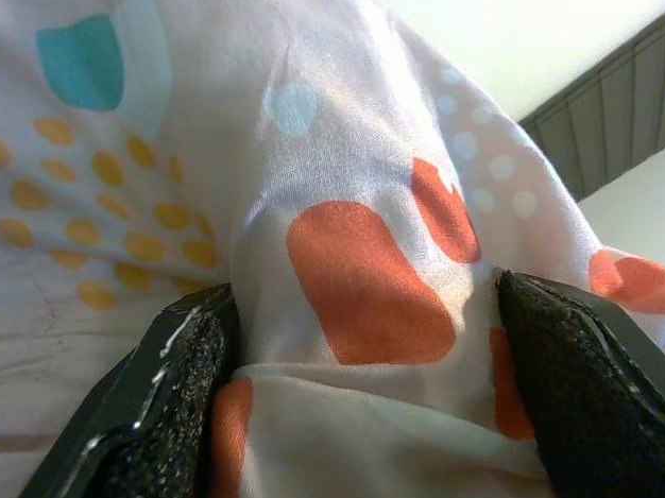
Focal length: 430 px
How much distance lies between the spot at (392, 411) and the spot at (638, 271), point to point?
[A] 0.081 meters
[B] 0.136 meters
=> [A]
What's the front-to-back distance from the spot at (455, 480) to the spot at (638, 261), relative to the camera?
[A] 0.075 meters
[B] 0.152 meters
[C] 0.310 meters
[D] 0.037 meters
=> [D]
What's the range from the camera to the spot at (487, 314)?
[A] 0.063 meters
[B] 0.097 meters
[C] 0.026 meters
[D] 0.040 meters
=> [B]
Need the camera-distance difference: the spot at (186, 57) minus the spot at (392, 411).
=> 0.022 meters.
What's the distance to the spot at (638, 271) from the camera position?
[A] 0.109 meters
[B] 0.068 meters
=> [A]
